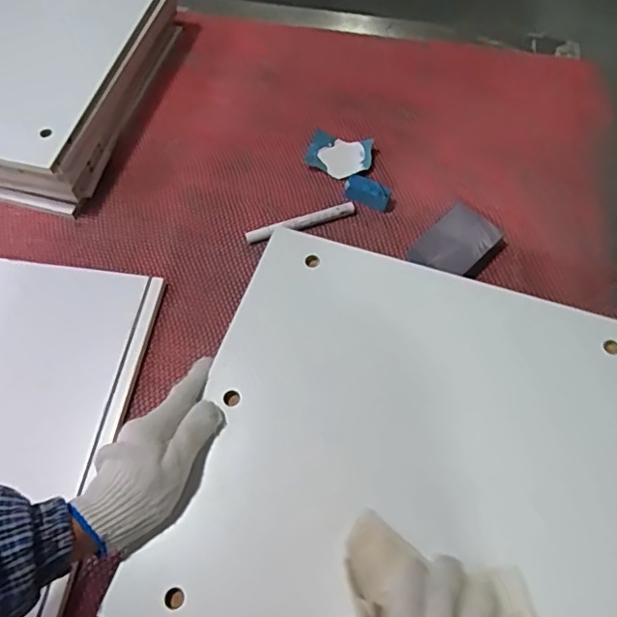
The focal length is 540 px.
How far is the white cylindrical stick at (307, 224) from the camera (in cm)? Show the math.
Endpoints: (245, 238), (355, 207)
Physical size ≈ 14.8 cm
Size in the image = √((355 − 245)² + (238 − 207)²) = 114 px
Depth = focal length × physical size / size in the image = 540 × 14.8 / 114 = 70.1 cm
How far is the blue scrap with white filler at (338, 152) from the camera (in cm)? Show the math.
Endpoints: (304, 156), (372, 156)
Physical size ≈ 9.7 cm
Size in the image = 372 − 304 = 68 px
Depth = focal length × physical size / size in the image = 540 × 9.7 / 68 = 77.0 cm
